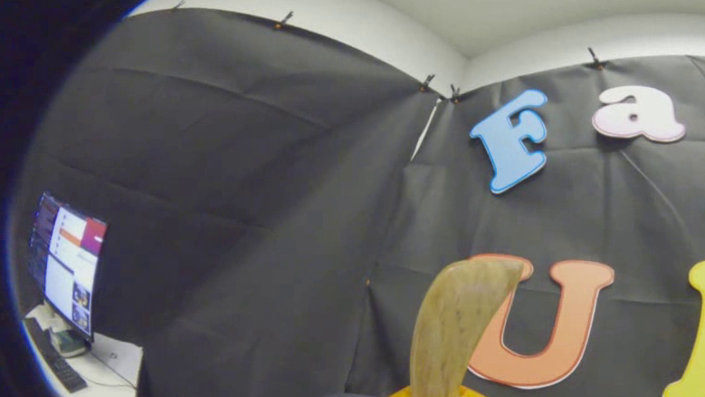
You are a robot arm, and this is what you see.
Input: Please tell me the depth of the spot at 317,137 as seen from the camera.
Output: Somewhere near 0.966 metres.
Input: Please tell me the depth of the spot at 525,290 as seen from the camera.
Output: Somewhere near 0.534 metres.
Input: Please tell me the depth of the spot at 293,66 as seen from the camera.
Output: Somewhere near 0.966 metres.
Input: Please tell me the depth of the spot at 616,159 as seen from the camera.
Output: Somewhere near 0.504 metres.
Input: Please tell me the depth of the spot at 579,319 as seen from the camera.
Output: Somewhere near 0.398 metres.
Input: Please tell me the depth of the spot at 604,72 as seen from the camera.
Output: Somewhere near 0.637 metres.
